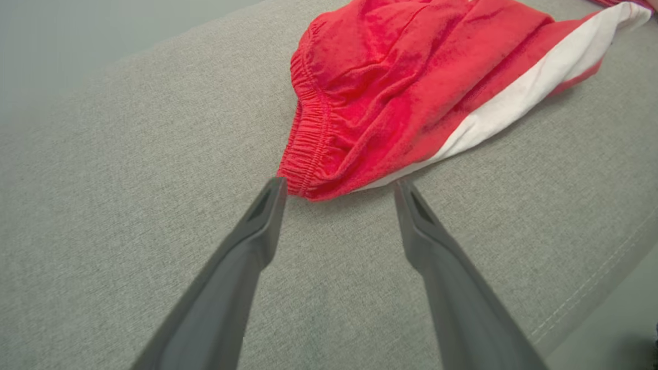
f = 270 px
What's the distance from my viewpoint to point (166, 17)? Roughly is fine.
24 in
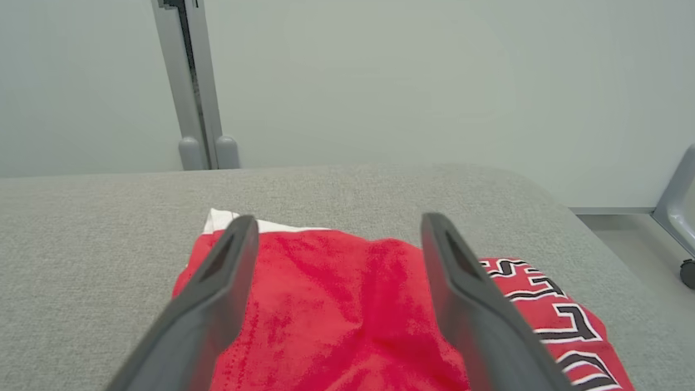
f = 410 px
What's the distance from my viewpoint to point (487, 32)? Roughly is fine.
28 in
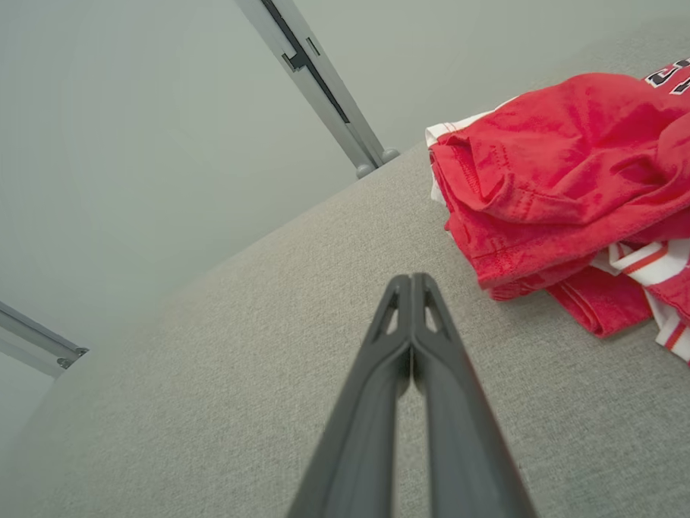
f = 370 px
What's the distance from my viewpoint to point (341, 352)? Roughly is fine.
11 in
